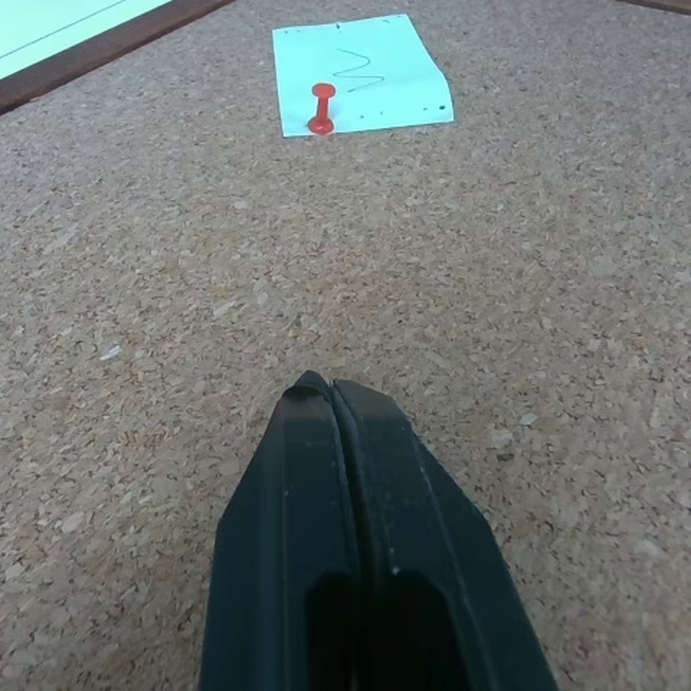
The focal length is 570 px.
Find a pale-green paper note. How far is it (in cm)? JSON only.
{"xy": [363, 77], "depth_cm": 18.3}
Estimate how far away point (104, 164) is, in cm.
16.0
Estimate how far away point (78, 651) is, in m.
0.08
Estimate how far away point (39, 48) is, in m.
0.24
